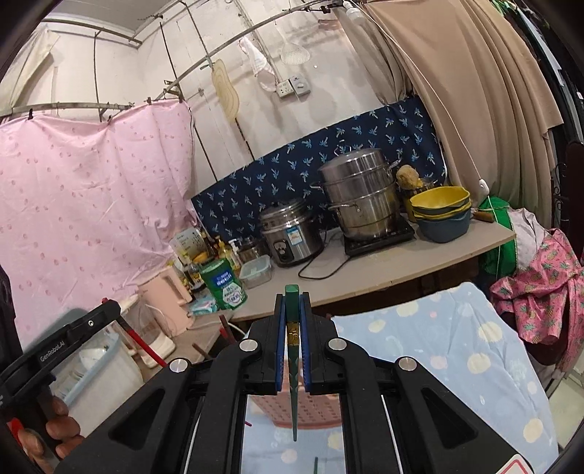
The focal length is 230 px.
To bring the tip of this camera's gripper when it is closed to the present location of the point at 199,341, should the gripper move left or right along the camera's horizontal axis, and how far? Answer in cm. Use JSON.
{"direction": "left", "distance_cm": 30.9}

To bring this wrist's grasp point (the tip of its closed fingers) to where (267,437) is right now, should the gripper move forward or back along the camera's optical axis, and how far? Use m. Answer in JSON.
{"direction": "forward", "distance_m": 0.181}

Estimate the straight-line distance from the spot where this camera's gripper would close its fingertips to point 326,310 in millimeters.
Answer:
635

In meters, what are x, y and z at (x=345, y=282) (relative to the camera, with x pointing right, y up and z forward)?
(0.170, -0.121, 0.717)

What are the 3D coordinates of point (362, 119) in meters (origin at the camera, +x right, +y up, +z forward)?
(0.341, 0.620, 0.960)

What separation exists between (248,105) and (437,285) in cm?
132.2

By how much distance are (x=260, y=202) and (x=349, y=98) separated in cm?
78.2

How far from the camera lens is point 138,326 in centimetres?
70.2

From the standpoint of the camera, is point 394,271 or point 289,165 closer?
point 394,271

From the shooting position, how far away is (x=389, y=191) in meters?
0.764

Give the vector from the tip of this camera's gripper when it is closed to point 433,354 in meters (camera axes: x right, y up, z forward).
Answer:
(0.278, -0.183, 0.222)

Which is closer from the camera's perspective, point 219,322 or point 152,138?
point 219,322

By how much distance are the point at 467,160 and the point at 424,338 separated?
882 mm

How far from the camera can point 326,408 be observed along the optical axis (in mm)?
281

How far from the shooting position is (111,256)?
2.318 ft

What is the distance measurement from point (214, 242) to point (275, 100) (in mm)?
917

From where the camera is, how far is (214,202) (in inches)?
50.74

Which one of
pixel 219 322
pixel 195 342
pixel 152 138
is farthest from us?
pixel 152 138

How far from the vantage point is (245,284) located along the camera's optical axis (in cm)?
94.7

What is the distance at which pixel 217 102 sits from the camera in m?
1.141

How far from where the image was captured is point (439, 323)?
0.415 metres

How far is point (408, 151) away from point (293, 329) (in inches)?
43.51

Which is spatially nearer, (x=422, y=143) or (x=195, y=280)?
(x=422, y=143)

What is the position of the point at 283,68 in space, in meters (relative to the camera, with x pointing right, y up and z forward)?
(-0.056, 1.014, 1.008)

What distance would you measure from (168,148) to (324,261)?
1068mm

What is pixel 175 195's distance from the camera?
113.3cm

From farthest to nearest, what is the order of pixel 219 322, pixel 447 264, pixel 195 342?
pixel 219 322 > pixel 195 342 > pixel 447 264
